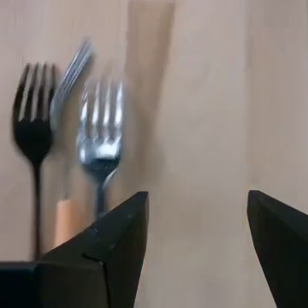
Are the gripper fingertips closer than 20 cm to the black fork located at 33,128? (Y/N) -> Y
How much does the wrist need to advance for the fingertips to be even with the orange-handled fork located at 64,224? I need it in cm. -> 3.6 cm from the fingertips.
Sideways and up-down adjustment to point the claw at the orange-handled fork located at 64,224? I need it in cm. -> Needs 7.3 cm left and 3.4 cm down to point at the orange-handled fork located at 64,224.
